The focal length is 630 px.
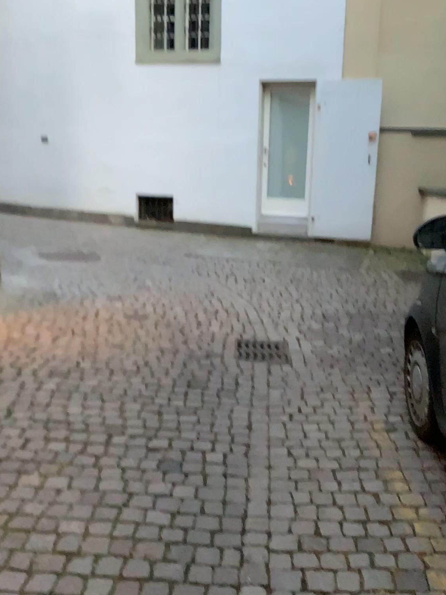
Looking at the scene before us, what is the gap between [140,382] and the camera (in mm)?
3622

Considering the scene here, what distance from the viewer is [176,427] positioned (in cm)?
310

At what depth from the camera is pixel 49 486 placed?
8.24 ft

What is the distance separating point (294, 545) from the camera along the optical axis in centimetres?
222

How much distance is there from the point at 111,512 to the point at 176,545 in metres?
0.30

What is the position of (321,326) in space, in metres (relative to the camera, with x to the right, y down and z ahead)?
(0.76, 0.22, 4.89)

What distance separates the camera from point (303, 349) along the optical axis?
4318mm

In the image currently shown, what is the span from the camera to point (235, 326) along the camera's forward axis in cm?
481

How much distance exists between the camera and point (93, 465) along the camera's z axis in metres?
2.69

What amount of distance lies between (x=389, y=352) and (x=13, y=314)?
9.08 ft

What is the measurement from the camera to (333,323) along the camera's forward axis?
4975mm

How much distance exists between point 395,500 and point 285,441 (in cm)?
65

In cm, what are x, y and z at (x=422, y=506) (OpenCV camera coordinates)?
(77, 81, 243)

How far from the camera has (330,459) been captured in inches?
111

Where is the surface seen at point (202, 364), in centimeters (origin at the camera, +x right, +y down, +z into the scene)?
(-12, 42, 397)

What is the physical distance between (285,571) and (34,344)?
2.61 meters
